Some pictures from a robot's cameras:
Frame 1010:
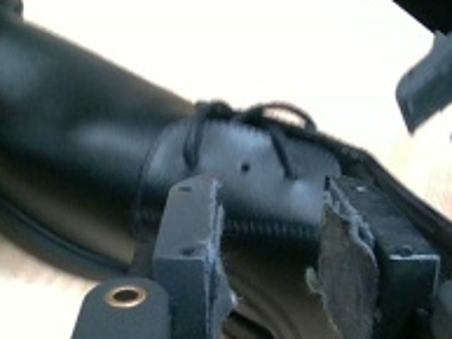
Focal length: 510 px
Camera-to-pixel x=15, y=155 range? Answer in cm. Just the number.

19.4

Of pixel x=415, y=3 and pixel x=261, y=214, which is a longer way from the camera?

pixel x=415, y=3

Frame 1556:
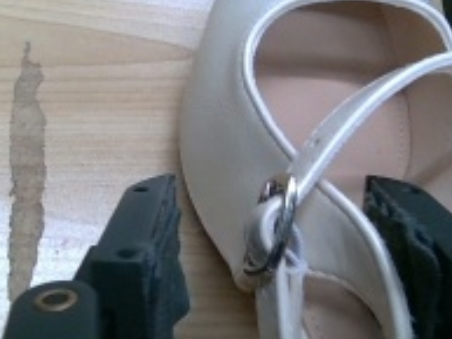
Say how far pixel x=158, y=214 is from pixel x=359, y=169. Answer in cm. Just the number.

8.6

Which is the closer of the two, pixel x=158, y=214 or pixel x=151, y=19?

pixel x=158, y=214

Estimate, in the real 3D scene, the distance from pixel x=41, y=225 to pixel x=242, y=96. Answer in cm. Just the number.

6.5

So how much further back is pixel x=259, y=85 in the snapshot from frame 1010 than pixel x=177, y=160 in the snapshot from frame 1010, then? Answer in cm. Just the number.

15.4

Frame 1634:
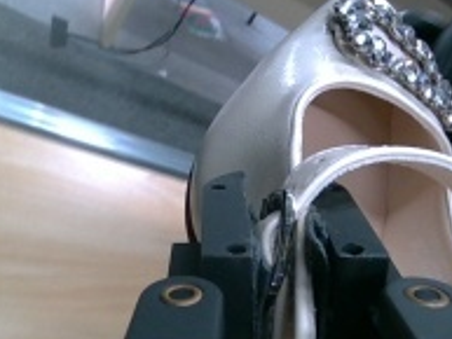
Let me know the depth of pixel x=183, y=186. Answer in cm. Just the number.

44.5

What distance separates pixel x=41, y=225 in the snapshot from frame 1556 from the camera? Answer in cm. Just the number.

13.1

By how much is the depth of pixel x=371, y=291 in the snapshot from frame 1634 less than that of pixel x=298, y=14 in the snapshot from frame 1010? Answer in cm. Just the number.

32.5

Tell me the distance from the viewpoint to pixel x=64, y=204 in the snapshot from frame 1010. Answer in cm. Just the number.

19.5

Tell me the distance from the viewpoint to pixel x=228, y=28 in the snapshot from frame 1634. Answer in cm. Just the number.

211.5

